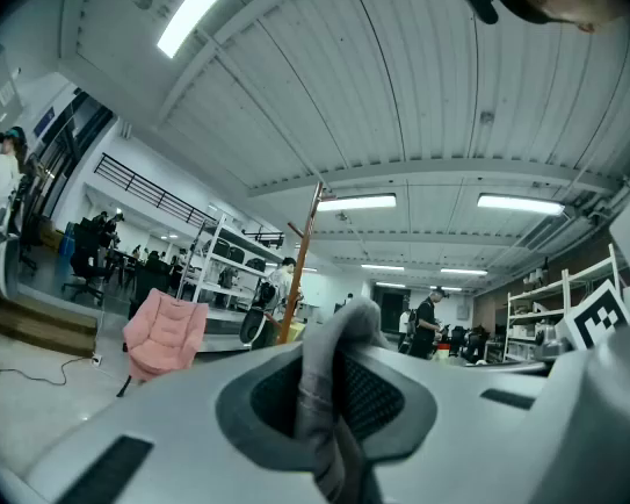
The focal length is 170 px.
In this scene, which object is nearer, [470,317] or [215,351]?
[215,351]

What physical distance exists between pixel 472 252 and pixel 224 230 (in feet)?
15.967

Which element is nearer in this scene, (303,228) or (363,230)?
(363,230)

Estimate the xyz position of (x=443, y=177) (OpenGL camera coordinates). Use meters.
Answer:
(1.564, 0.929, -1.745)

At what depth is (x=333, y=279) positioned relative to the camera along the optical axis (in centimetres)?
508.7

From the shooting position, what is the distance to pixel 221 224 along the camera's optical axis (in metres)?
2.070

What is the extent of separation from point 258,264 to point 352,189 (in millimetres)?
1923

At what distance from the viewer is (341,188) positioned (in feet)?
7.812

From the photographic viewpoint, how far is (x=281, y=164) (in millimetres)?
2254

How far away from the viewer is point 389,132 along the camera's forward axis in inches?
57.67

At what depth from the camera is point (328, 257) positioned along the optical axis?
4.876m

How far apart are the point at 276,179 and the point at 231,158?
2.456 ft

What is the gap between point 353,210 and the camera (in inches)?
117.13

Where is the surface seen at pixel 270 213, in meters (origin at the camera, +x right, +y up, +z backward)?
(-0.920, 0.814, -3.550)

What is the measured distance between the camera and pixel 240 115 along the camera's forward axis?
5.130 feet

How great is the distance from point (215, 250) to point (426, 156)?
2768 mm

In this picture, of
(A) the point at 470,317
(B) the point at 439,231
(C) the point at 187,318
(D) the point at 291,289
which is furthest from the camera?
(A) the point at 470,317

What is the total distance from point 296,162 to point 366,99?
3.911 ft

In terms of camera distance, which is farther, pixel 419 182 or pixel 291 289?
pixel 419 182

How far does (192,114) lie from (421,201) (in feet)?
10.732

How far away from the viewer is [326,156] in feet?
6.460

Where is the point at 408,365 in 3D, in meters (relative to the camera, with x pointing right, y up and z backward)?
(0.044, -0.053, -0.067)

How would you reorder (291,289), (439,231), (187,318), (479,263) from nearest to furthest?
(291,289) → (187,318) → (439,231) → (479,263)
